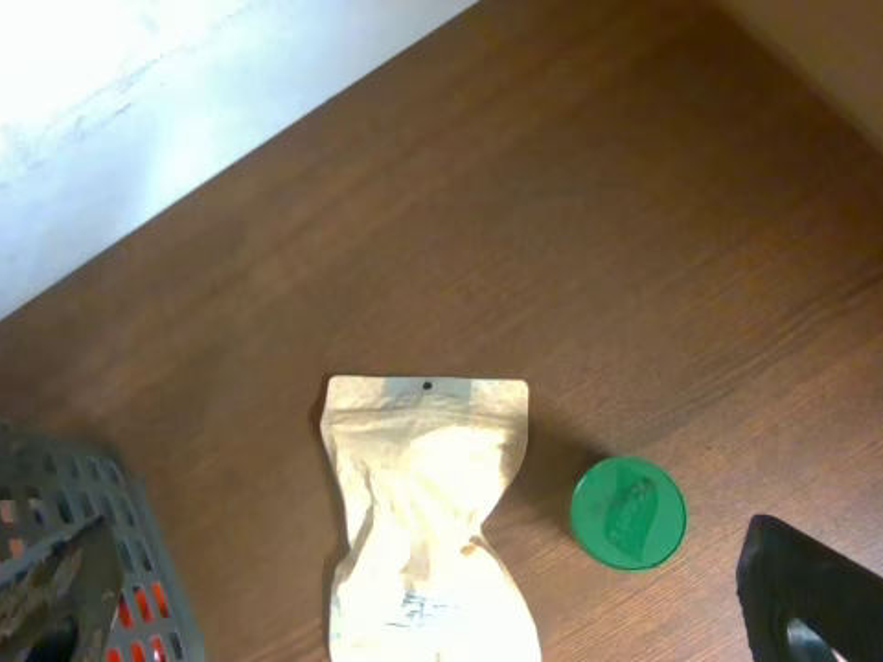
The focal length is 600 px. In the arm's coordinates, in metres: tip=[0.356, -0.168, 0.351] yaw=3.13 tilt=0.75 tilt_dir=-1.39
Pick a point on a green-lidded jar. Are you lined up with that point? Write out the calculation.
Green-lidded jar: pixel (630, 515)
Spot straight below the gripper: (521, 522)
Offset right in the picture ≈ 0.066 m
Offset up in the picture ≈ 0.006 m
Picture right, in the arm's axes = (cos(yaw), sin(yaw)) = (cos(3.13), sin(3.13)) = (-1.000, 0.012)
Picture up, in the arm's axes = (-sin(yaw), cos(yaw)) = (-0.012, -1.000)
Move = offset right × picture right + offset up × picture up = 0.066 × (-1.000, 0.012) + 0.006 × (-0.012, -1.000) = (-0.066, -0.005) m
Goal = tip + move = (0.356, -0.168) + (-0.066, -0.005) = (0.290, -0.173) m
Length of the move = √((-0.066)² + (-0.005)²) = 0.066 m
Lined up (within 0.02 m)? 0.066 ≥ 0.02, so no
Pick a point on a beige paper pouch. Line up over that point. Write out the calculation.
Beige paper pouch: pixel (425, 434)
Spot straight below the gripper: (521, 522)
Offset right in the picture ≈ -0.065 m
Offset up in the picture ≈ 0.060 m
Picture right, in the arm's axes = (cos(yaw), sin(yaw)) = (cos(3.13), sin(3.13)) = (-1.000, 0.012)
Picture up, in the arm's axes = (-sin(yaw), cos(yaw)) = (-0.012, -1.000)
Move = offset right × picture right + offset up × picture up = -0.065 × (-1.000, 0.012) + 0.060 × (-0.012, -1.000) = (0.064, -0.061) m
Goal = tip + move = (0.356, -0.168) + (0.064, -0.061) = (0.420, -0.229) m
Length of the move = √(0.064² + (-0.061)²) = 0.088 m
Lined up before moving (within 0.02 m)? 0.088 ≥ 0.02, so no
